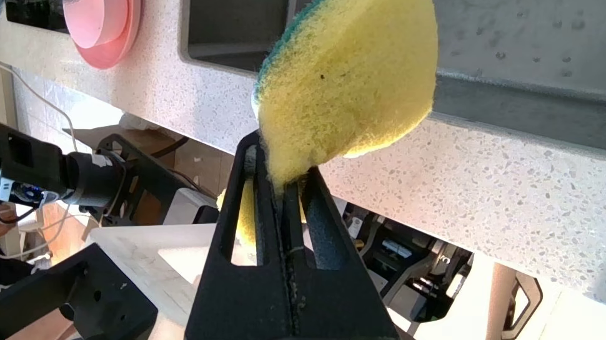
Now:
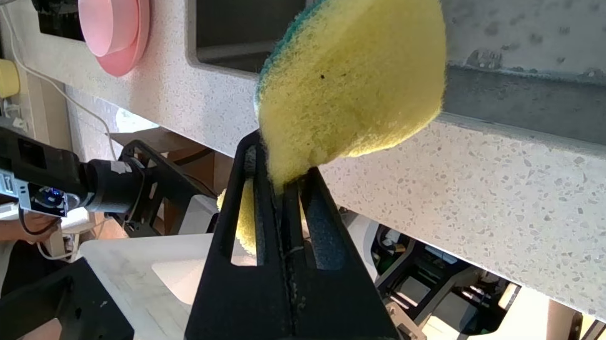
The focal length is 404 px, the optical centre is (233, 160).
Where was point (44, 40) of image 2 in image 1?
[10, 29]
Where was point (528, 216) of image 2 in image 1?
[504, 201]
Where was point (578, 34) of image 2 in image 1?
[532, 50]
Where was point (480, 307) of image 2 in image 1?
[428, 297]
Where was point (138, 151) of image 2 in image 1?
[117, 145]
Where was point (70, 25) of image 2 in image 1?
[39, 14]
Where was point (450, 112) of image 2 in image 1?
[438, 111]
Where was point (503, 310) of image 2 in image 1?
[450, 298]
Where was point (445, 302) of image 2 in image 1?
[398, 293]
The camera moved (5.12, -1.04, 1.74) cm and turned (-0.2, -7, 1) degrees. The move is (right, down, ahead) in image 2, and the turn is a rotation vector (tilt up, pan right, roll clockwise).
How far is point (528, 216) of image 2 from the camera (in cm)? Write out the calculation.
Same point in image 1: (504, 201)
Lens distortion: small
Corrected for the turn = (504, 201) rotated by (0.2, 7, -1) degrees = (583, 198)
Parallax in x = 583 - 528 = 55 px
Pixels from centre = 583 - 233 = 350 px
Depth = (focal length * move right - pixels from centre * move ahead) / parallax = (404 * 5.12 - 350 * 1.74) / 55 = (2068.48 - 609) / 55 = 1459.48 / 55 = 26.5 cm
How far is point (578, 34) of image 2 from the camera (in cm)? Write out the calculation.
Same point in image 1: (532, 50)
Lens distortion: small
Corrected for the turn = (532, 50) rotated by (0.2, 7, -1) degrees = (615, 30)
Parallax in x = 615 - 578 = 37 px
Pixels from centre = 615 - 233 = 382 px
Depth = (focal length * move right - pixels from centre * move ahead) / parallax = (404 * 5.12 - 382 * 1.74) / 37 = (2068.48 - 664.68) / 37 = 1403.8 / 37 = 37.9 cm
